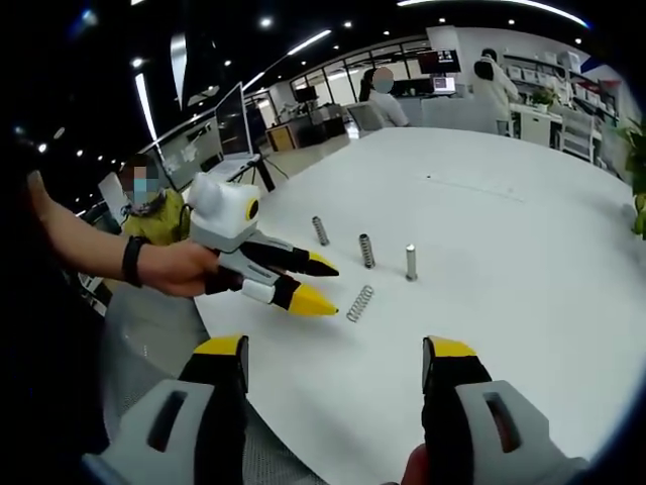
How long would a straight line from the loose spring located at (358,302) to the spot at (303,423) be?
It's about 17.2cm.
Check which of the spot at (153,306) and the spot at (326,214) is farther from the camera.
The spot at (326,214) is the farther one.
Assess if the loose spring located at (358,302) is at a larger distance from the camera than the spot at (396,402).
yep
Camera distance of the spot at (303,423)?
17.2cm or so.
